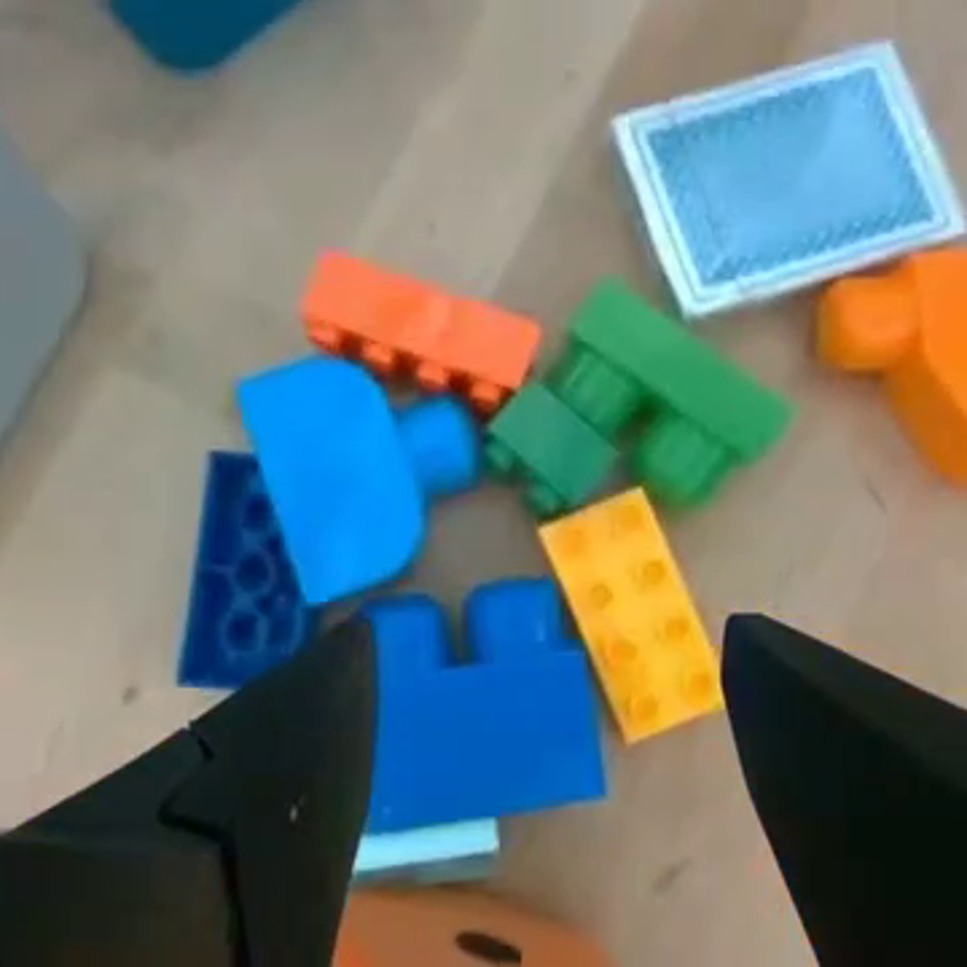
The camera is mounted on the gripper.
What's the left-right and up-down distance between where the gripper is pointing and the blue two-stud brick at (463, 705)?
Left by 1.1 cm / down by 6.8 cm.
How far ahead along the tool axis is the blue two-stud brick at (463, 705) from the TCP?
8.9 cm.
